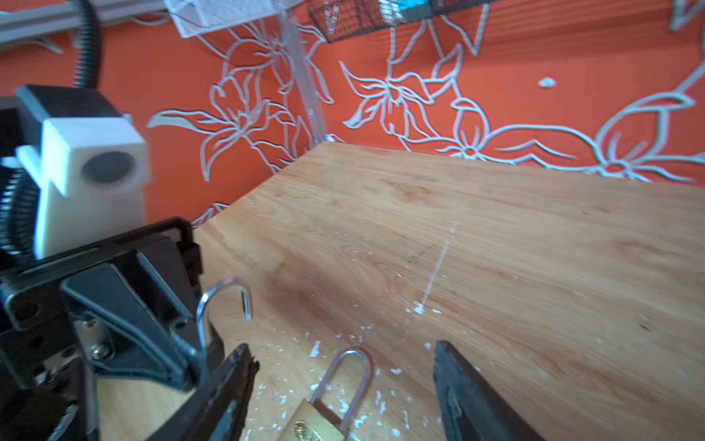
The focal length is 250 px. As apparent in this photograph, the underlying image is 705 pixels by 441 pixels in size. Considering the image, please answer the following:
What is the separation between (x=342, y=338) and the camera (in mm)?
315

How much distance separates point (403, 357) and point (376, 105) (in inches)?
23.01

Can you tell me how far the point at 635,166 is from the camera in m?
0.398

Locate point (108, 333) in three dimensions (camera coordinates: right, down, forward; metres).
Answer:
(-0.135, 0.065, 0.142)

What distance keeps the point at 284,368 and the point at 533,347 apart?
10.96 inches

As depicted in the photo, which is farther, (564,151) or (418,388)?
(564,151)

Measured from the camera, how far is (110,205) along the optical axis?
0.487ft

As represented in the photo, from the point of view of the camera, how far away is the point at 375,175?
598 millimetres

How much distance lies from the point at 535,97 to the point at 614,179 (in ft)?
0.573

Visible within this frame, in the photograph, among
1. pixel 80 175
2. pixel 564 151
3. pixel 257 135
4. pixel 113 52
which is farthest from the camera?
pixel 257 135

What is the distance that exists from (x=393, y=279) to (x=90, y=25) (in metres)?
0.361

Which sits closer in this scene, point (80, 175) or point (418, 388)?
point (80, 175)

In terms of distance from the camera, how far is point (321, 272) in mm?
407

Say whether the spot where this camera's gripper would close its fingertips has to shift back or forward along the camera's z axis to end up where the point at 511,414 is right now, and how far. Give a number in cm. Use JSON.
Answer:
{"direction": "back", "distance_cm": 3.3}

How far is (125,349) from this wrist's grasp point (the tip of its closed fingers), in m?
0.139

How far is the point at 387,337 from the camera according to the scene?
300 mm

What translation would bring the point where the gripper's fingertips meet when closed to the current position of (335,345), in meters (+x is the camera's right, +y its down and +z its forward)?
(-0.010, 0.105, 0.215)

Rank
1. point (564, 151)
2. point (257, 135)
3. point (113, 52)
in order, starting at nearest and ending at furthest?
point (564, 151) → point (113, 52) → point (257, 135)

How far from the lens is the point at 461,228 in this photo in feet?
1.315

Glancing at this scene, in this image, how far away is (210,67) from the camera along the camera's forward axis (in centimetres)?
61.6

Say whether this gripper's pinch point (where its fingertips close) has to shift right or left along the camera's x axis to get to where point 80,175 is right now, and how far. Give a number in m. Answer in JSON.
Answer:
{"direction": "left", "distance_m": 0.117}

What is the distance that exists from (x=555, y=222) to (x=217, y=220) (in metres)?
0.685

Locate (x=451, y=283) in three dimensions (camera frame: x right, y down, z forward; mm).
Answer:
(145, 90, 332)

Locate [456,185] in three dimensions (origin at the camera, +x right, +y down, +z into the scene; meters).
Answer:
(0.222, -0.049, 0.487)

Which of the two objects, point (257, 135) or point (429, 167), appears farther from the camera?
point (257, 135)

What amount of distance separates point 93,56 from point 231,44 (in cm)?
62.0

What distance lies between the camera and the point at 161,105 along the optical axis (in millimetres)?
565
